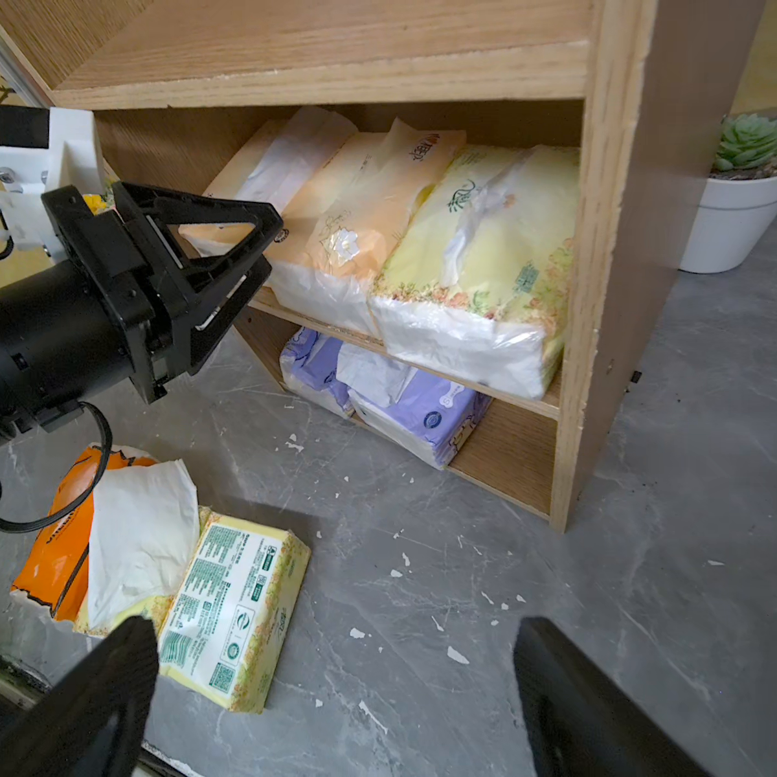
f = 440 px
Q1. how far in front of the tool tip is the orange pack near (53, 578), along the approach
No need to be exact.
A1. 22 centimetres

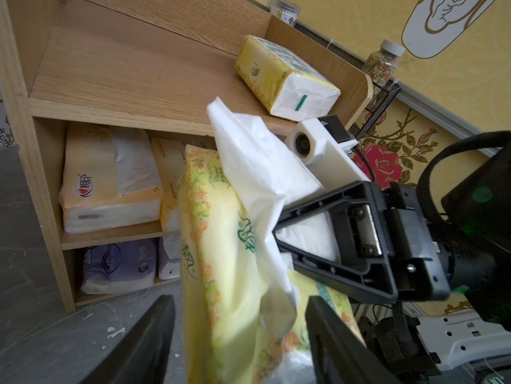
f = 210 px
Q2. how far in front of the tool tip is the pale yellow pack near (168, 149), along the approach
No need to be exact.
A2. 23 centimetres

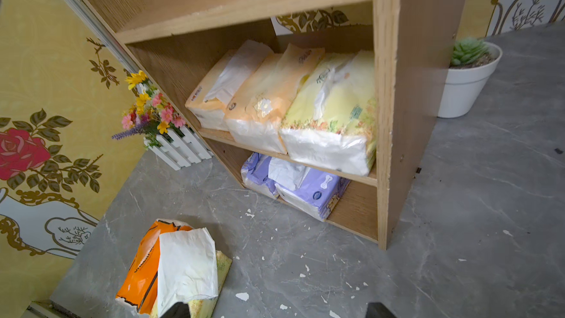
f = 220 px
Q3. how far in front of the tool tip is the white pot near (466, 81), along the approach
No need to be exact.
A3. 32 centimetres

